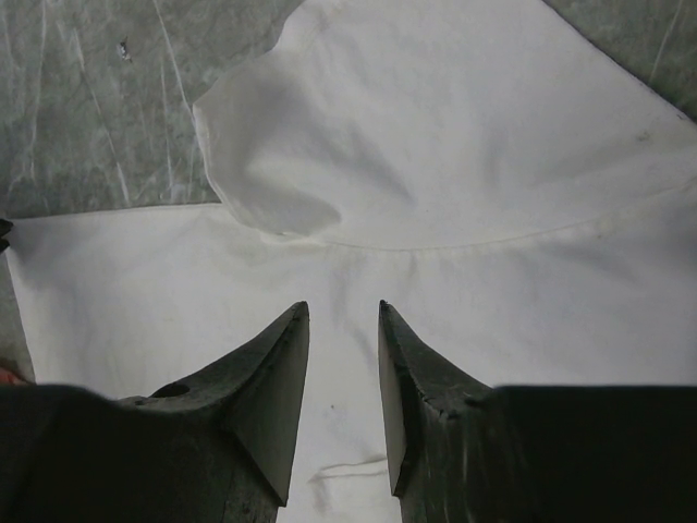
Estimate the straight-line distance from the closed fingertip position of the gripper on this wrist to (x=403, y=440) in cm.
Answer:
7.7

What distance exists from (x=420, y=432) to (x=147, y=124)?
0.34 metres

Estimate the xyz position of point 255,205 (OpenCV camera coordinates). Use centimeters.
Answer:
(-5.8, -3.0, 24.2)

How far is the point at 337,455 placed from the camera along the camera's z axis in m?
0.30

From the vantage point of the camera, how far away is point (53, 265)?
43.3 cm

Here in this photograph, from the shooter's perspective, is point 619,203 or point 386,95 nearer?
point 619,203

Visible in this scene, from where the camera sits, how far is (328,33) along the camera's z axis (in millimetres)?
233

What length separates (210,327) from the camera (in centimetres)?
33.3

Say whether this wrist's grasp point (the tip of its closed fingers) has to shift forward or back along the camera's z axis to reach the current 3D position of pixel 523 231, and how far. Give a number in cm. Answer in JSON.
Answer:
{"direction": "forward", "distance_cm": 5.7}

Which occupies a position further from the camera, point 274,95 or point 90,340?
point 90,340

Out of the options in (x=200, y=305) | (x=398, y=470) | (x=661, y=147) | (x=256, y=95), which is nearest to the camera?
(x=398, y=470)

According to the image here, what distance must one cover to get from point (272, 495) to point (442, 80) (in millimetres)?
191

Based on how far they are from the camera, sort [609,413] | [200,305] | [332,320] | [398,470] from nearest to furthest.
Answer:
[609,413] → [398,470] → [332,320] → [200,305]

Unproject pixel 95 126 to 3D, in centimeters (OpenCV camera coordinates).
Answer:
(-21.8, -11.0, 35.3)

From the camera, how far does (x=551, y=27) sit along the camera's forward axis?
18.2 cm

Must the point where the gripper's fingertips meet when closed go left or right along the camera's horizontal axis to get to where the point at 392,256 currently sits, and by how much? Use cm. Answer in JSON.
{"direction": "right", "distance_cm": 2.5}

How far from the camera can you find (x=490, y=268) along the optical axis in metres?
0.22

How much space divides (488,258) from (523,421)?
0.635 ft

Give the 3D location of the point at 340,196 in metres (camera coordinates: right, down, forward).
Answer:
(-0.010, -0.037, 0.251)

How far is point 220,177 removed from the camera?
231 millimetres

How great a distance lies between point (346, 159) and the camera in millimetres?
244

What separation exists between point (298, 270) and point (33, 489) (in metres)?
0.25

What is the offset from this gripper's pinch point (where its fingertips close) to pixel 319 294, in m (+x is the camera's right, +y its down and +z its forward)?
(-0.019, 0.004, 0.126)

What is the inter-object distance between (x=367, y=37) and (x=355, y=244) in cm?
11.2

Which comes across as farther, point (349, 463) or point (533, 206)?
point (349, 463)

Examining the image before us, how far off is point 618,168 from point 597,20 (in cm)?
6.1

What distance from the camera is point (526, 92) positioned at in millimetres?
193
